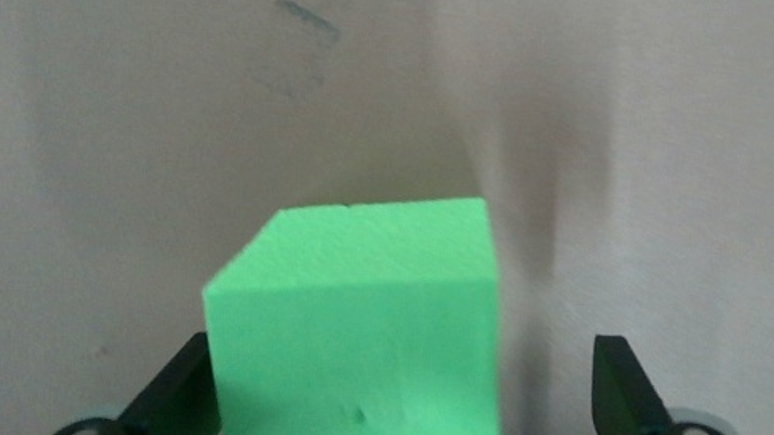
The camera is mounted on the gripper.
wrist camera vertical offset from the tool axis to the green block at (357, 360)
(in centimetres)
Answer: 2.1 cm up
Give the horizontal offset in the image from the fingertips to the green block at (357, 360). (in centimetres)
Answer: 0.8 cm left
